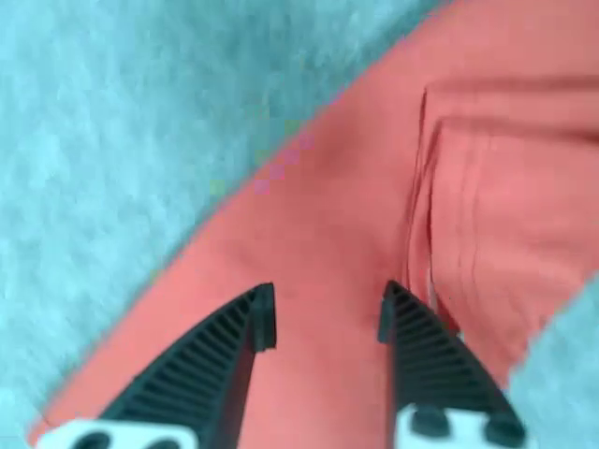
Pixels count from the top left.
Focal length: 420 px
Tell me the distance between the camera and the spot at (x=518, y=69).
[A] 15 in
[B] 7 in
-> B
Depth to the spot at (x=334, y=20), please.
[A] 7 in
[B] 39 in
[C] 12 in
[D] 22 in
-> A
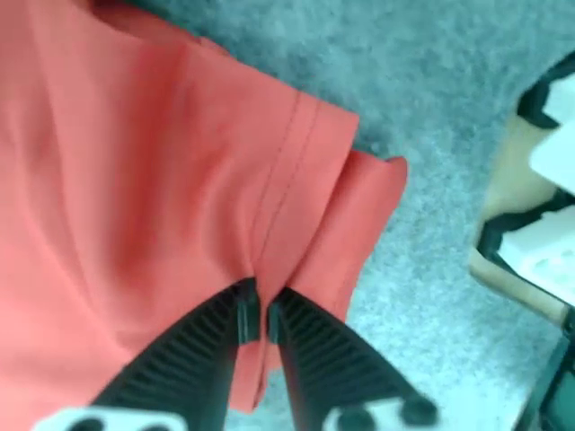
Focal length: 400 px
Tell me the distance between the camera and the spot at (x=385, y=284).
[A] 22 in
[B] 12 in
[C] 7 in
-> C
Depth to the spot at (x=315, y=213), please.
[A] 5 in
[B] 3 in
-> A
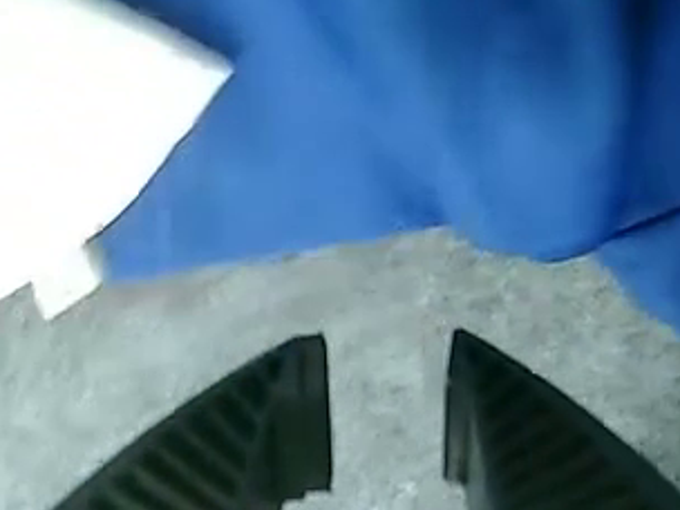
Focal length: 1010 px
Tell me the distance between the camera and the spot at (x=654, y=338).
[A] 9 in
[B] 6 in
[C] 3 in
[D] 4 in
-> A
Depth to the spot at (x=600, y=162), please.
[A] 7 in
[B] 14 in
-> A
